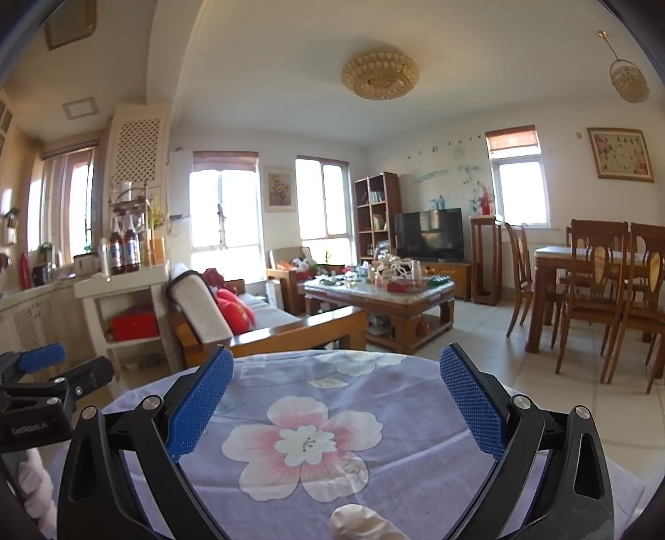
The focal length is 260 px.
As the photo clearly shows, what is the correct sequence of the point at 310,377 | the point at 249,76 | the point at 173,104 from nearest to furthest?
the point at 310,377 → the point at 173,104 → the point at 249,76

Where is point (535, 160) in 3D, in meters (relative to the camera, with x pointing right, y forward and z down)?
(2.572, 2.266, -1.507)

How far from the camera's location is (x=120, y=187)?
916 millimetres

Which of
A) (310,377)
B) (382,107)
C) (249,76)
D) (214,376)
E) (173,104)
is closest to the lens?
(214,376)

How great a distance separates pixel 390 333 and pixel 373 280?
1.943ft

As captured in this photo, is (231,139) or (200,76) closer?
(200,76)

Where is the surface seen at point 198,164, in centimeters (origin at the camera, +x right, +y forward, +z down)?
(-178.4, 283.8, -152.3)

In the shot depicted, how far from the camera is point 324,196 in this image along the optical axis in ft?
13.41

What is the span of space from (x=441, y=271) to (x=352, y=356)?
3.13 meters

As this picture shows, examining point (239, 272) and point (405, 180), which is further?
point (405, 180)

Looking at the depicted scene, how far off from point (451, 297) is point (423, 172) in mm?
2421

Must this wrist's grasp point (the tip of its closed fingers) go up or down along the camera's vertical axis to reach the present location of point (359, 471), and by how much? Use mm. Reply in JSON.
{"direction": "down", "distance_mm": 123}

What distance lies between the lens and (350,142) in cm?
415.3

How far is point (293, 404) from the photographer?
27.8 cm

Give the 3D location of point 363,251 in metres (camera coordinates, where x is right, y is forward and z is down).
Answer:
(0.528, 4.504, -0.477)

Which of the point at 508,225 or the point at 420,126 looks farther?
the point at 420,126

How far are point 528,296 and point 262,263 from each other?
3.17m

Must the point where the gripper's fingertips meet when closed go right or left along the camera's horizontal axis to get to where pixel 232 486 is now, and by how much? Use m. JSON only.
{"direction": "left", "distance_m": 0.086}

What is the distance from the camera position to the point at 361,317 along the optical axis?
121.7 cm

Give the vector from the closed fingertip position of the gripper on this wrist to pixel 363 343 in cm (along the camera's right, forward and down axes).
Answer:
(14.6, 110.5, 27.9)

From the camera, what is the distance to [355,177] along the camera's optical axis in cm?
441.3

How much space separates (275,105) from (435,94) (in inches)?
78.35

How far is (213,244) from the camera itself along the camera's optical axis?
10.065 ft

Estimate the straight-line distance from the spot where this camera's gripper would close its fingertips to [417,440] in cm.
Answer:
15.2

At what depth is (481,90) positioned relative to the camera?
207.7 centimetres

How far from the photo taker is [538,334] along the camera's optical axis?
1.41m

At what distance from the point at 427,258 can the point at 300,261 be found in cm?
180.4
